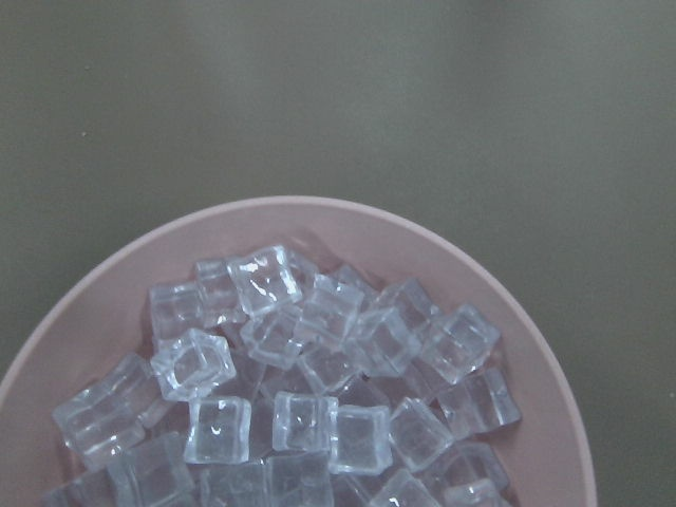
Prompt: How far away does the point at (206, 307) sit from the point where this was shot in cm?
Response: 21 cm.

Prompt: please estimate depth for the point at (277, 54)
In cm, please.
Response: Close to 36 cm.

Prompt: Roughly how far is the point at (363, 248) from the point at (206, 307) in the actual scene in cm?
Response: roughly 7 cm

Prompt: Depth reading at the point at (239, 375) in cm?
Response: Close to 21 cm.

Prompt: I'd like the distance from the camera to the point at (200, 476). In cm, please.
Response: Approximately 19 cm.

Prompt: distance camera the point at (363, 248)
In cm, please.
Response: Roughly 21 cm.

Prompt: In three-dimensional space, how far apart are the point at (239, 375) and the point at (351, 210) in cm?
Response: About 8 cm.

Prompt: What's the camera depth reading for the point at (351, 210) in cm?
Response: About 20 cm.

